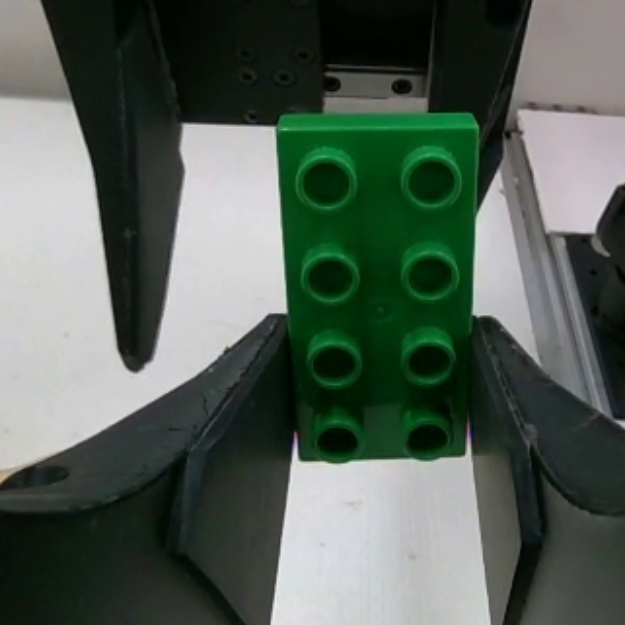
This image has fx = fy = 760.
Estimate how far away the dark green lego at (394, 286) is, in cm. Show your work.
Actual size: about 3.0 cm
Endpoints: (289, 288), (472, 286)
Size in pixels = sqrt((472 - 289)^2 + (288 - 286)^2) = 183 px
Distance = focal length * actual size / size in pixels = 760 * 3.0 / 183 = 12.5 cm
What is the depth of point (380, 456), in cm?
14.0
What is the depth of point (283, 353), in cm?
13.1
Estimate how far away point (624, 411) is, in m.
0.60
